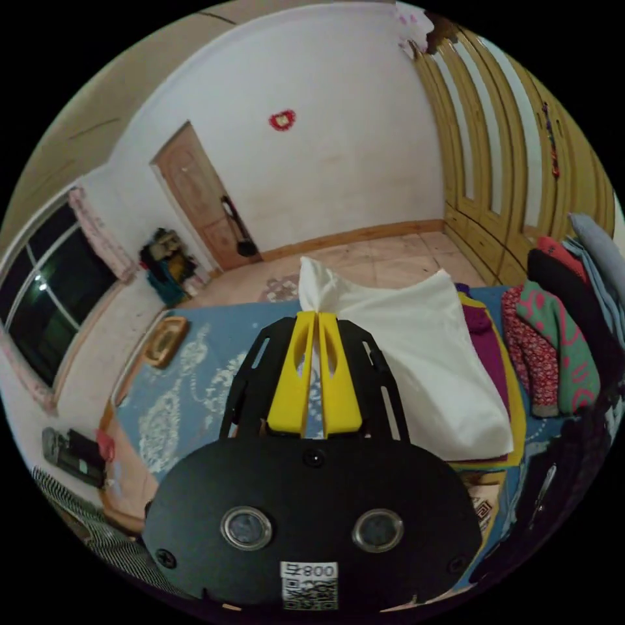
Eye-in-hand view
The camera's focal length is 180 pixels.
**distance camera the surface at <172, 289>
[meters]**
around 2.995 m

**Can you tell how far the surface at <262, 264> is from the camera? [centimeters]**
around 296.8 cm

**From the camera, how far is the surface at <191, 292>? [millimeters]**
around 3139 mm

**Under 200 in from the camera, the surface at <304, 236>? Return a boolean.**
true

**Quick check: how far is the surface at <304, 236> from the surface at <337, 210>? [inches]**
around 25.4 in

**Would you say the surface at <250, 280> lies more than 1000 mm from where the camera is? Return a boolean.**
true

